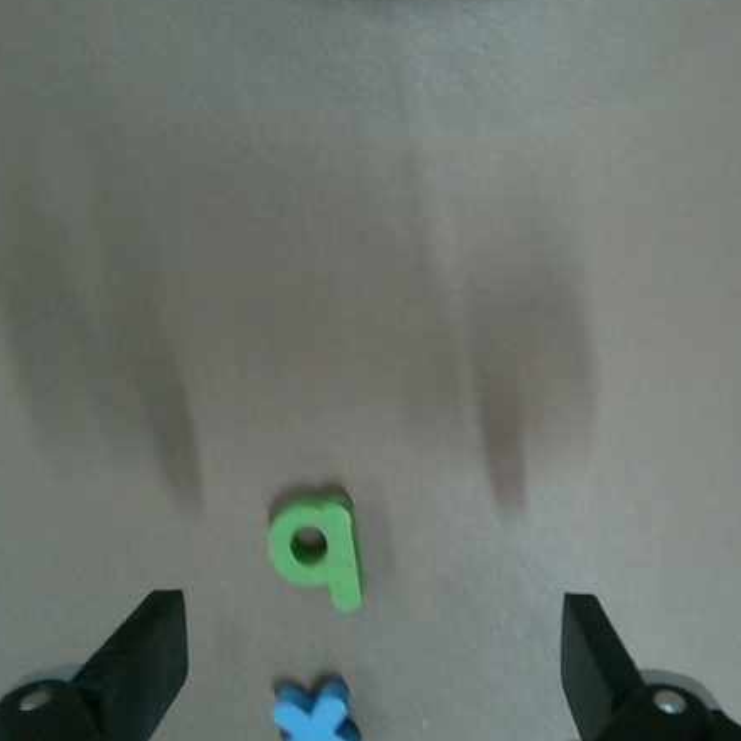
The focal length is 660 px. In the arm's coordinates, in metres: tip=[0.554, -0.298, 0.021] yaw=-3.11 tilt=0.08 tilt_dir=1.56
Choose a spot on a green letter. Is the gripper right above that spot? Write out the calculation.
Green letter: pixel (319, 553)
Where the gripper would land: (380, 580)
Gap right in the image ≈ -0.018 m
Gap up in the image ≈ 0.011 m
Image right, in the arm's axes = (cos(yaw), sin(yaw)) = (cos(-3.11), sin(-3.11)) = (-1.000, -0.032)
Image up, in the arm's axes = (-sin(yaw), cos(yaw)) = (0.032, -1.000)
Move = gap right × image right + gap up × image up = -0.018 × (-1.000, -0.032) + 0.011 × (0.032, -1.000) = (0.018, -0.010) m
New position = tip + move = (0.554, -0.298) + (0.018, -0.010) = (0.572, -0.308) m
Distance to move = √(0.018² + (-0.010)²) = 0.021 m
Lined up (within 0.02 m)? 0.021 ≥ 0.02, so no
